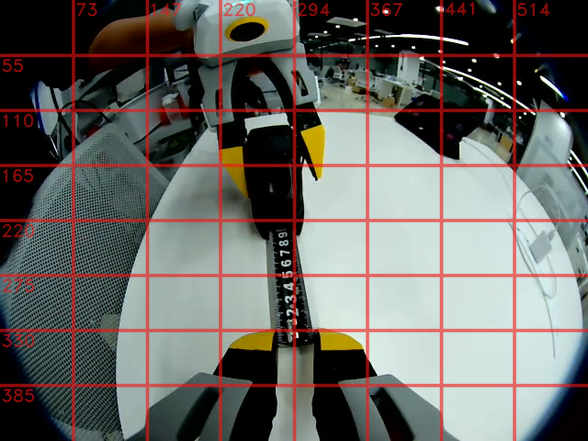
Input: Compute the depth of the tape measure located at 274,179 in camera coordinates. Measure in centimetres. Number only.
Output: 14.9
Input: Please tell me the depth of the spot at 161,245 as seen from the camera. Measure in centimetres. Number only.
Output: 18.2
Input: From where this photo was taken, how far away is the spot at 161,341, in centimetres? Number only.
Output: 11.6
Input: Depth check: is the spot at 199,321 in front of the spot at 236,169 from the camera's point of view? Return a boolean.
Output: true
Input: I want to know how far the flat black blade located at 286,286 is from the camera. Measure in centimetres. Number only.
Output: 13.8
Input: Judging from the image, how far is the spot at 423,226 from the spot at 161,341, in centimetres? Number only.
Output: 28.2
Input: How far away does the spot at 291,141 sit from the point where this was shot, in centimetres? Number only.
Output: 14.3
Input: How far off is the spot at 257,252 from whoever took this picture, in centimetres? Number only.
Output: 17.3
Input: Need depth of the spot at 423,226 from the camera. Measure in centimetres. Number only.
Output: 18.5
